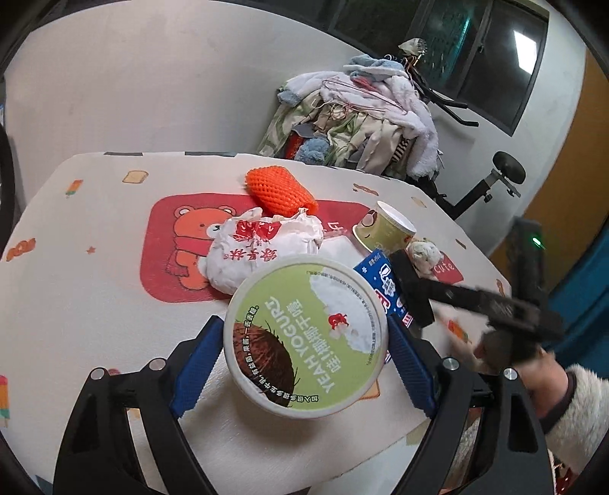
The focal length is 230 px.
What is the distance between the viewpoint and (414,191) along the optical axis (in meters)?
0.638

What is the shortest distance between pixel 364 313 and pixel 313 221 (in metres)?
0.166

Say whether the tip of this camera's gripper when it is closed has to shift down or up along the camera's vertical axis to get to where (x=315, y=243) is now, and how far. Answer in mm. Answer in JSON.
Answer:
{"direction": "up", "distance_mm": 45}

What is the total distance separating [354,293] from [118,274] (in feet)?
0.716

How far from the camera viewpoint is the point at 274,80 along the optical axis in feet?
2.938

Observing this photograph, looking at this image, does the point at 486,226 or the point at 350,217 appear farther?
the point at 486,226

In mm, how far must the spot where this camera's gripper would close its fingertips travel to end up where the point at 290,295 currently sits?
19

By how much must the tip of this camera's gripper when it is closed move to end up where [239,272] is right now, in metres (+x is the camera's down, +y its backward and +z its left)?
(-0.018, -0.069, 0.055)

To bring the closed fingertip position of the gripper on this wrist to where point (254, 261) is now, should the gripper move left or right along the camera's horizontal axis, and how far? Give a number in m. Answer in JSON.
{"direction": "left", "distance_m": 0.042}

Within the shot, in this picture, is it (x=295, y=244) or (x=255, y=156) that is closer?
(x=295, y=244)

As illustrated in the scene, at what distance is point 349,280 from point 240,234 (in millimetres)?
136

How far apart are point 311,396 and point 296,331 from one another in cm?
3.5

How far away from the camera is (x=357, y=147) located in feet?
2.573

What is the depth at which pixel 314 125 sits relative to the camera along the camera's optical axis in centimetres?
91.2

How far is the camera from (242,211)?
1.016 feet

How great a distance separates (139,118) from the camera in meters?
0.675

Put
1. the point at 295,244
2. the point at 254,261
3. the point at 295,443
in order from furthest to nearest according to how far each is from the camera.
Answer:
1. the point at 295,244
2. the point at 254,261
3. the point at 295,443

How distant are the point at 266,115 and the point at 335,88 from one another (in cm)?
37.8

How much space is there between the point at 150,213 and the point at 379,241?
0.300 metres

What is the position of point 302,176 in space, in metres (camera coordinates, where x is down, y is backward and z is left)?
(-0.153, -0.452, 0.002)

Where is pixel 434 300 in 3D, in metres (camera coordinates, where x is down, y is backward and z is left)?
(0.042, -0.183, -0.117)

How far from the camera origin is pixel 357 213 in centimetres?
40.3

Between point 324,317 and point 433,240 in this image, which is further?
point 433,240

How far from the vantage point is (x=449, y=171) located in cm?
119.5

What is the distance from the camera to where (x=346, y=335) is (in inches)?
4.44

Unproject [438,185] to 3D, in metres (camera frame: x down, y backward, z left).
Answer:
(-0.432, -1.268, -0.864)

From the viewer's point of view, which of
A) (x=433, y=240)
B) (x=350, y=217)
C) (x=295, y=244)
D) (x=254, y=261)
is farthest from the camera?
(x=433, y=240)
